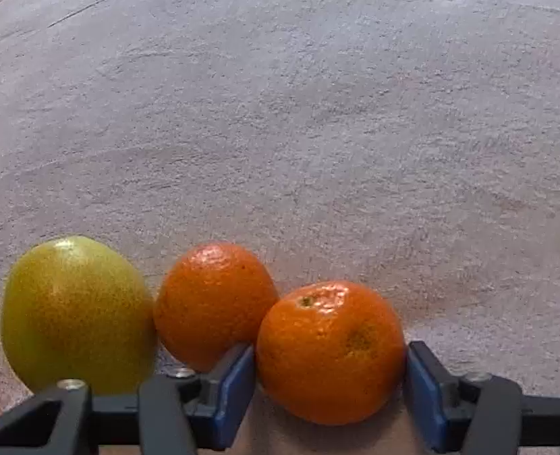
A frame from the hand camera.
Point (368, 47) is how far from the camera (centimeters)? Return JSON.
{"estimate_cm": 28.5}
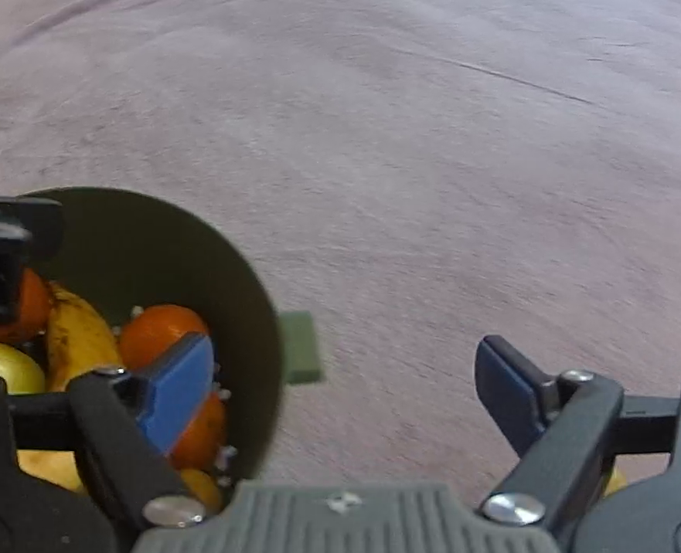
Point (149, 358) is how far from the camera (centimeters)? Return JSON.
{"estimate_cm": 25.3}
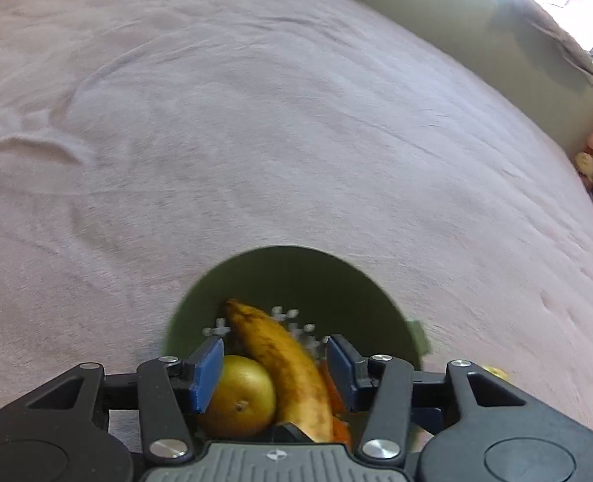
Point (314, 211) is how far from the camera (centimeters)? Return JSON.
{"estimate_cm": 41.5}
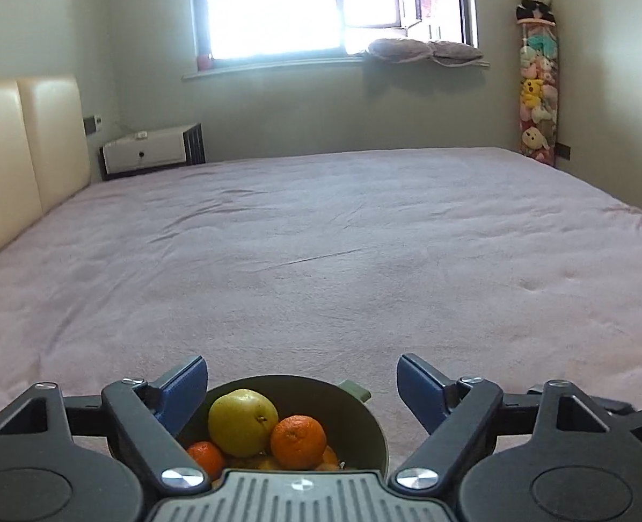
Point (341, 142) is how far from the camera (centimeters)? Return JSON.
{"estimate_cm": 228.3}
